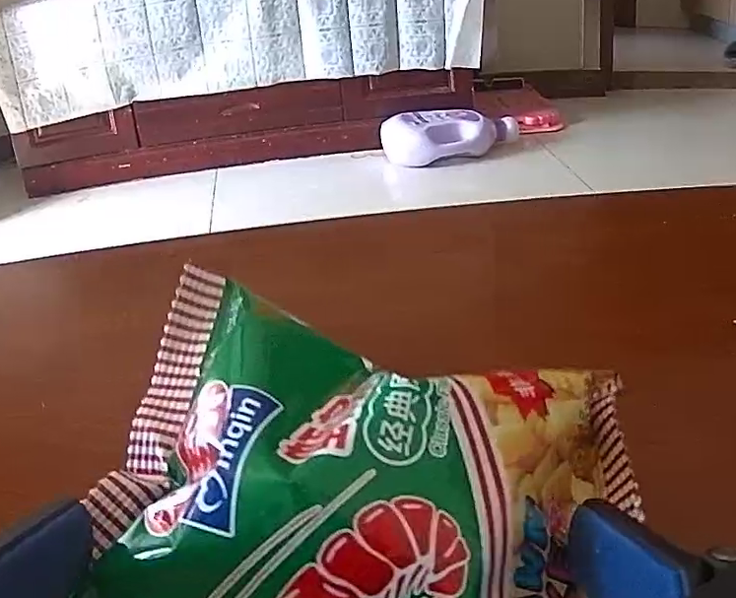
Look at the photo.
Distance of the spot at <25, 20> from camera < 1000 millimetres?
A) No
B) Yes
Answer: A
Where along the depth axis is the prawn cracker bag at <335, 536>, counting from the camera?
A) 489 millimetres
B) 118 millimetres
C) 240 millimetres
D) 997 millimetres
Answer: B
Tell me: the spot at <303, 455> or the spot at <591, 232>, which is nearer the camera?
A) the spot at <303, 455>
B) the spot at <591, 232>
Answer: A
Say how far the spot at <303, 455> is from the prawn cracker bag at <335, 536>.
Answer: 15 millimetres
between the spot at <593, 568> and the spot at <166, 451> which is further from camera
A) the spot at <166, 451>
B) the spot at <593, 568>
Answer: A
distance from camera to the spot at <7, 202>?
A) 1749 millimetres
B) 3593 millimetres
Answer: A
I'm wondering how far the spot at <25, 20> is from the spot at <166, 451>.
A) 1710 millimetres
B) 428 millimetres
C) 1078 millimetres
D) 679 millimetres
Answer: A
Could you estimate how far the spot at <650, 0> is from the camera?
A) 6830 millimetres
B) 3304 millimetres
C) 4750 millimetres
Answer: B
